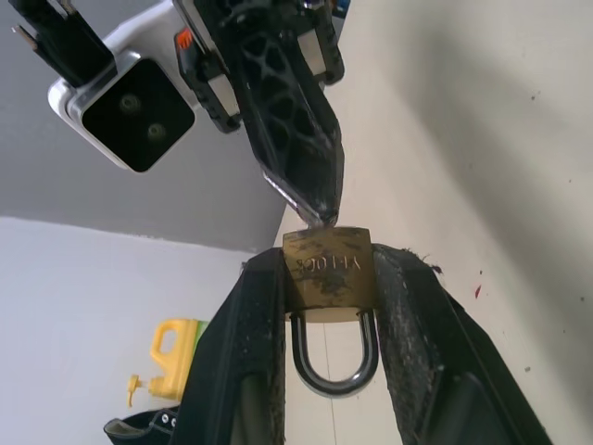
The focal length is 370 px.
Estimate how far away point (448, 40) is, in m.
0.24
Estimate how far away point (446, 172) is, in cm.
22.2
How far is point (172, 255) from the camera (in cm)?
87.5
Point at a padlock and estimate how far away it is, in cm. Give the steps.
Location: (332, 286)
Edges: (328, 228), (336, 396)
Span in the image = √((336 − 328)² + (396 − 228)²) = 168 px
True span ≈ 4.2 cm
Distance = focal length × true span / span in the image = 370 × 4.2 / 168 = 9.2 cm
